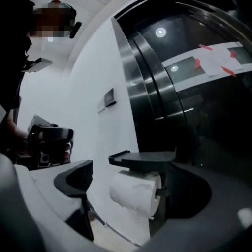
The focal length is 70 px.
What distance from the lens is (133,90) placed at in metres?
0.259

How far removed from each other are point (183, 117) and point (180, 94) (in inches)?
5.16

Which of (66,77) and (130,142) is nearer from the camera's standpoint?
(130,142)

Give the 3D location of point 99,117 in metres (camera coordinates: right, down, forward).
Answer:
(-0.181, -0.058, 0.484)

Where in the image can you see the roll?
(135, 192)

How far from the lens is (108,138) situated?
0.420m

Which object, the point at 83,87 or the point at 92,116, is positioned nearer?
the point at 92,116

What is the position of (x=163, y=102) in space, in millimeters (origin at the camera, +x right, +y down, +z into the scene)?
(213, -133, 383)

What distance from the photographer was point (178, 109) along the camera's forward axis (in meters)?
0.333

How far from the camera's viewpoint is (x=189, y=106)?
0.304 meters

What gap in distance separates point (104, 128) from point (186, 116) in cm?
46.4

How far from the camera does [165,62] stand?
1.191 feet

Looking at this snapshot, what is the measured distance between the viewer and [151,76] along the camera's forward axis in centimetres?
42.2

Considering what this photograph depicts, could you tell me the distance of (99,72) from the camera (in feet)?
1.736

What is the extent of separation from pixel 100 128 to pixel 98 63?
644 millimetres

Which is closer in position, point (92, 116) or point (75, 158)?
point (92, 116)

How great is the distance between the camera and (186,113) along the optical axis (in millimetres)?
316

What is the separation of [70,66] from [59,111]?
1750 millimetres
